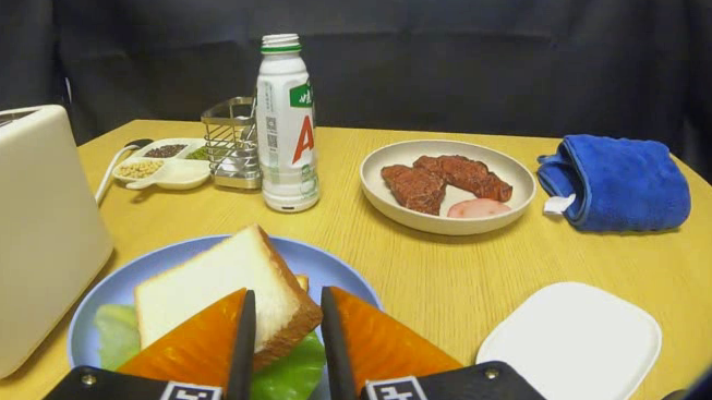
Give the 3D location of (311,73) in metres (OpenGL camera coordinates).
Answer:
(-0.077, 0.267, -0.608)

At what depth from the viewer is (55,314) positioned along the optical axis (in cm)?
17.1

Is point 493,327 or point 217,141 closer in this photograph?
point 493,327

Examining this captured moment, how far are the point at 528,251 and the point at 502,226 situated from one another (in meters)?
0.040

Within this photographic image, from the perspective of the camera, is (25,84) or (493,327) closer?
(493,327)

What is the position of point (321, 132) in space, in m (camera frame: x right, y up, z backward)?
(-0.060, 0.136, -0.607)

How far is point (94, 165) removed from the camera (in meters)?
0.451

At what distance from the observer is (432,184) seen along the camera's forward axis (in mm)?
380

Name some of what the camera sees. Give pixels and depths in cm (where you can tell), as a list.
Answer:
- leafy greens (281,385): 14.4 cm
- white tray (571,351)
- blue plate (336,276): 24.9 cm
- bread slice (216,287)

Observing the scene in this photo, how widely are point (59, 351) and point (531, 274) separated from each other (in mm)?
378

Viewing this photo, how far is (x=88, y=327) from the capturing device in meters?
0.166

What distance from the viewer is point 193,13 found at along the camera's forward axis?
54.7 centimetres

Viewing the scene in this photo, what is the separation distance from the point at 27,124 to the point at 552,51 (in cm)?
75.9

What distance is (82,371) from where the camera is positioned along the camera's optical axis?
5.9 cm

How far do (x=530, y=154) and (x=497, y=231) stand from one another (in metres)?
0.239

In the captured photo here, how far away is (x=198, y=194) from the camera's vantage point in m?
0.403

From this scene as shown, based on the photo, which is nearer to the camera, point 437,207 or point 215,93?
point 437,207

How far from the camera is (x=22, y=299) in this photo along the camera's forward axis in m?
0.140
